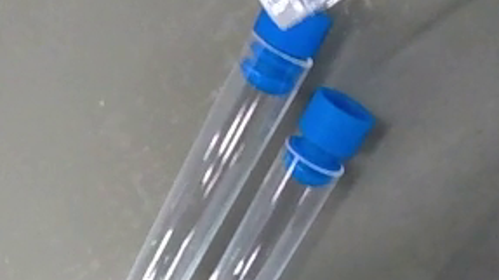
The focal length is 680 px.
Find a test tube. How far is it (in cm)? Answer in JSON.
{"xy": [334, 126], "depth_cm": 12.9}
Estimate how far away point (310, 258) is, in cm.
15.1
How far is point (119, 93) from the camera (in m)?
0.145
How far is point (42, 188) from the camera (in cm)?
15.7
